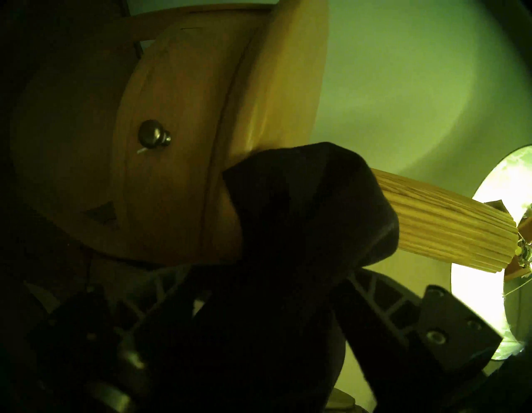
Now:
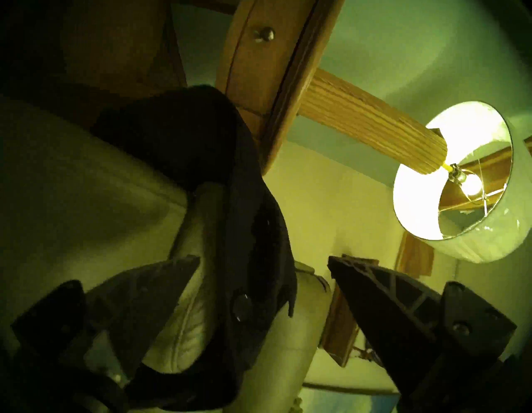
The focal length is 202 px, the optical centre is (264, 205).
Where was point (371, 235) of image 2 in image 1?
hidden
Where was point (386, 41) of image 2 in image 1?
[401, 96]
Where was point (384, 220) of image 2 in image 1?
hidden
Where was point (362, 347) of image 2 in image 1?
out of view
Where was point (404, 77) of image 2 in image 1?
[433, 135]
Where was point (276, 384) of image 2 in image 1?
out of view
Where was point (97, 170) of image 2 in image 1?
moved
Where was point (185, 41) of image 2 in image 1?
hidden
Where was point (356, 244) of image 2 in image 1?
hidden
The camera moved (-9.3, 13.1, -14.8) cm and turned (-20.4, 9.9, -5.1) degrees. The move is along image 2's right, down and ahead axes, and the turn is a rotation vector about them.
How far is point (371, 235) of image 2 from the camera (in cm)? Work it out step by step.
Same point in image 1: hidden, so can't triangulate
Estimated depth ≈ 137.6 cm
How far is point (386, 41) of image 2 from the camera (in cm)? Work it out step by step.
Same point in image 1: (401, 96)
Lens distortion: too large to triangulate
Estimated depth ≈ 55.5 cm
